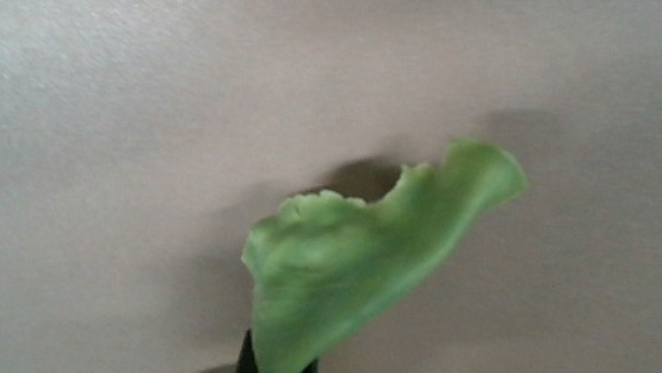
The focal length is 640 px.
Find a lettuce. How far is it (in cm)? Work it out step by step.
Position in the image: (365, 257)
Edge pixels: (251, 324), (474, 140)
Size in pixels = √((474 - 251)² + (324 - 140)²) = 289 px
Physical size ≈ 6.6 cm
Distance = focal length · physical size / size in pixels = 640 · 6.6 / 289 = 14.6 cm
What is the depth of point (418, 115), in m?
0.166
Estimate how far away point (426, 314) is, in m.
0.178
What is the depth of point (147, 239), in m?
0.174
